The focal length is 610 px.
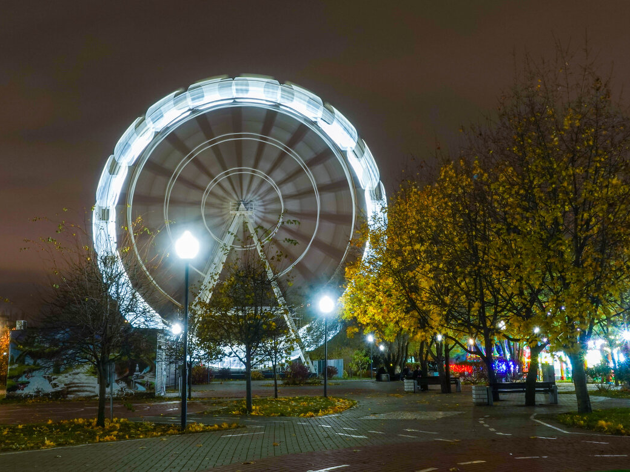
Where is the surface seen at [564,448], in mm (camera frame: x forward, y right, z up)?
(9959, 4061, -3460)

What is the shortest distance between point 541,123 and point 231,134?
52.0 feet

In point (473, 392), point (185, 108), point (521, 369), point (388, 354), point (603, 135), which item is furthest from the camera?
point (388, 354)

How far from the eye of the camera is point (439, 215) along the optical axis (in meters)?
20.6

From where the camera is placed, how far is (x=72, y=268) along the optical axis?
16.6m

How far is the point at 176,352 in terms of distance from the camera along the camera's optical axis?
2698 centimetres

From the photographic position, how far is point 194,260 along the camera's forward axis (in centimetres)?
2715

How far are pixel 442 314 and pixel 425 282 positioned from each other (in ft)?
4.06

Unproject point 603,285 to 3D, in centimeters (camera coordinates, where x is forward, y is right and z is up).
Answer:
(1399, 658, -114)

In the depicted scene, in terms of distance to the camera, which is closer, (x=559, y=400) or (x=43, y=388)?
(x=559, y=400)

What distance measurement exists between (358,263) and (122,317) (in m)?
14.2

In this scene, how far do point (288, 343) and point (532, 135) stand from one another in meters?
10.3

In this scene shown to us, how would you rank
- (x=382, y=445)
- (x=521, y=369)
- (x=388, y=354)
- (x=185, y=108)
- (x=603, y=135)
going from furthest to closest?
(x=388, y=354) > (x=521, y=369) > (x=185, y=108) > (x=603, y=135) > (x=382, y=445)

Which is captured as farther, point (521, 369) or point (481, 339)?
point (521, 369)

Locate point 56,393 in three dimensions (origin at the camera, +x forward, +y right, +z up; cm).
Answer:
(2750, -1164, -709)

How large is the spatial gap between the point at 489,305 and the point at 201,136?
48.9ft

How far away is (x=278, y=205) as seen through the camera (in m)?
29.7

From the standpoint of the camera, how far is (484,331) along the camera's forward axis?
19.0m

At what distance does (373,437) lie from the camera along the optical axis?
1187cm

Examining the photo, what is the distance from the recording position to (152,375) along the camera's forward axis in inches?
1123

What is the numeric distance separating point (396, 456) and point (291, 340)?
10.9 m

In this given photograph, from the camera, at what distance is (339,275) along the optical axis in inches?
1236

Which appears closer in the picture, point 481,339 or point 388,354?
point 481,339
